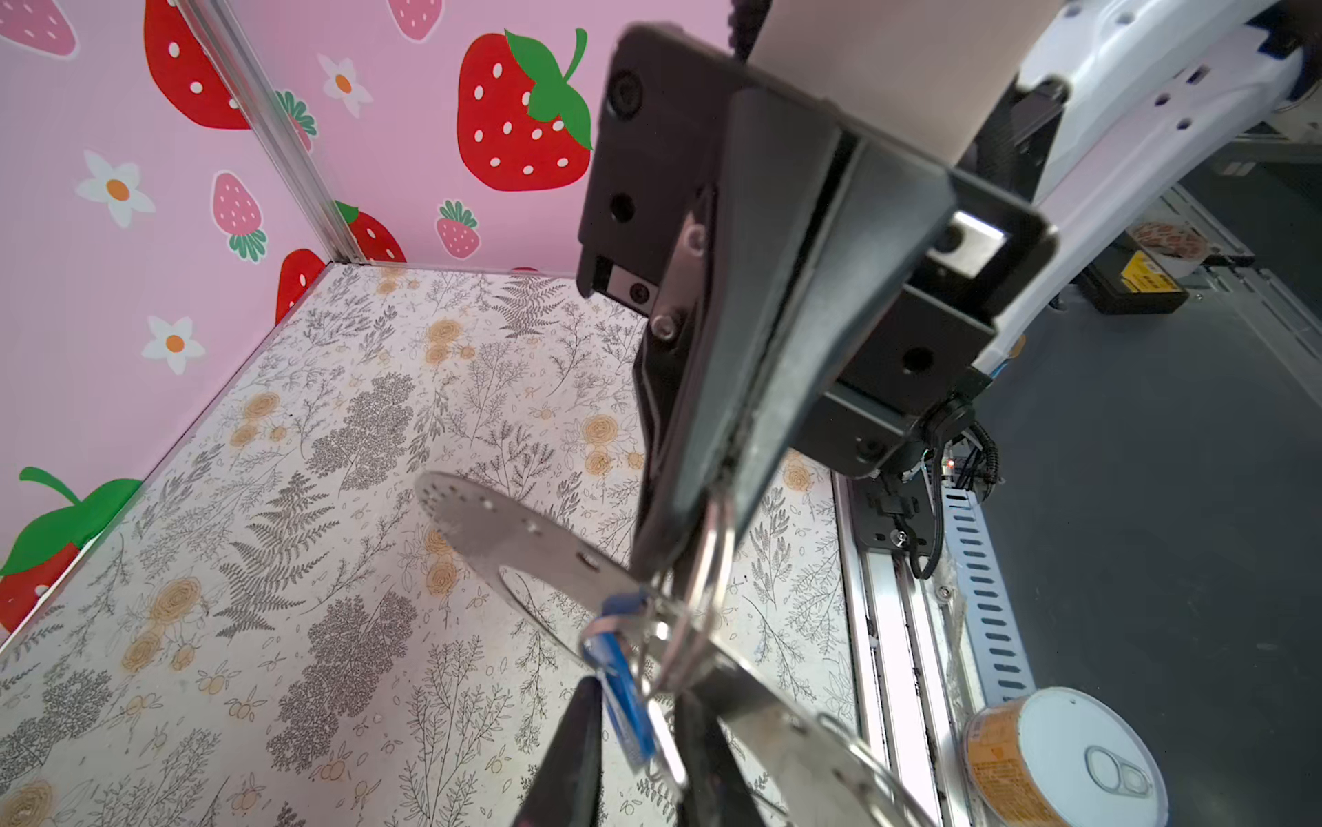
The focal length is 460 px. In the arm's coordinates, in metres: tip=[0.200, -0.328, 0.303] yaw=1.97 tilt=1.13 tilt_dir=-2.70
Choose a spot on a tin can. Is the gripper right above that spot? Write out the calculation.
Tin can: at (1059, 759)
Spot straight below the gripper: (672, 788)
Gap right in the image ≈ 0.233 m
Gap up in the image ≈ 0.008 m
Image right, in the arm's axes = (cos(yaw), sin(yaw)) = (cos(1.97), sin(1.97)) = (-0.389, 0.921)
Image up, in the arm's axes = (-sin(yaw), cos(yaw)) = (-0.921, -0.389)
Move = gap right * image right + gap up * image up = 0.233 * (-0.389, 0.921) + 0.008 * (-0.921, -0.389) = (-0.098, 0.211) m
New position = tip + move = (0.200, -0.328) + (-0.098, 0.211) = (0.102, -0.117) m
Length of the move = sqrt((-0.098)^2 + 0.211^2) = 0.233 m
Lined up (within 0.02 m)? 0.233 >= 0.02, so no
